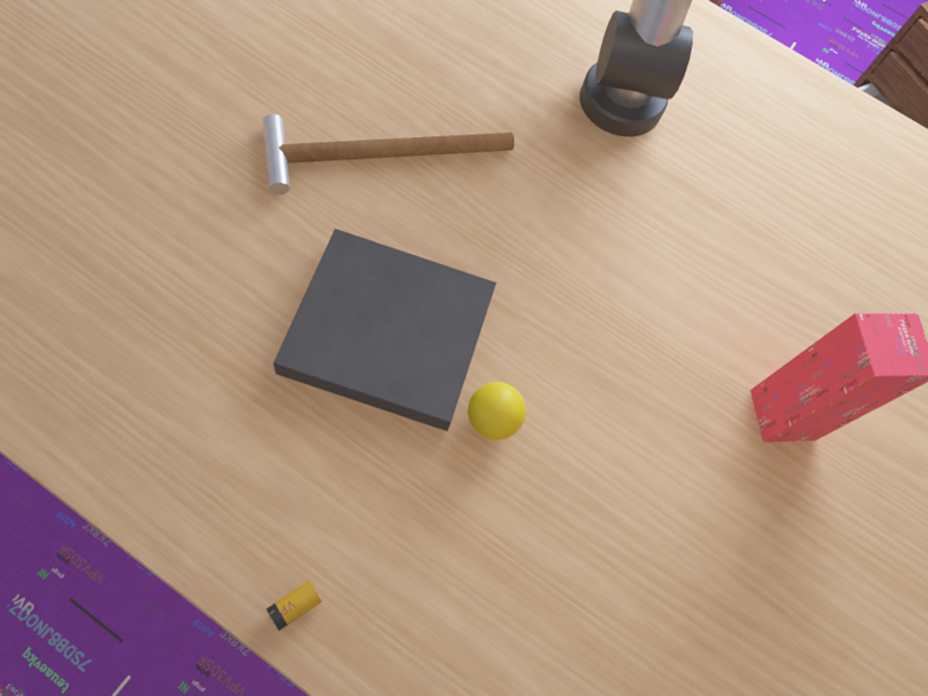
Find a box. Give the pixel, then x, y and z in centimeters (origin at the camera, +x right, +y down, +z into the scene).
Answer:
[843,377], at (39.3, 3.1, 77.3)

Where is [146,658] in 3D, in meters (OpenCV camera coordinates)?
(-0.574, 0.561, 1.347)

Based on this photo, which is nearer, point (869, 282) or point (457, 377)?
point (457, 377)

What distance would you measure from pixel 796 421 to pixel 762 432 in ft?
0.240

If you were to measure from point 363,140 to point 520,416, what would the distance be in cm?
43.6

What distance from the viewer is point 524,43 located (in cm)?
114.5

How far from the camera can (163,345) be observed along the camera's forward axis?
34.11 inches

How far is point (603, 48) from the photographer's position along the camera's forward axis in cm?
104.6

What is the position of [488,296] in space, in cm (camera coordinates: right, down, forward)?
(3.0, -6.3, 91.5)

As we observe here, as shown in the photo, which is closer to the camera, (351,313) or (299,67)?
(351,313)

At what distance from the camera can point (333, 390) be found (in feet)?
2.824

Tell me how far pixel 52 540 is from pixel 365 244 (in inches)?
37.44

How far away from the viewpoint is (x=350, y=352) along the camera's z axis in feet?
2.818

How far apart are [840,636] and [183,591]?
0.718 metres

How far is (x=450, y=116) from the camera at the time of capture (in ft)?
3.497

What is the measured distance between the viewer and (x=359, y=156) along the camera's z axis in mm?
996

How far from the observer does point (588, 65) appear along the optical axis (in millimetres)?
1145

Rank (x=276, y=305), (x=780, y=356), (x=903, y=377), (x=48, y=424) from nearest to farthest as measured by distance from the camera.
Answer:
(x=903, y=377), (x=48, y=424), (x=276, y=305), (x=780, y=356)
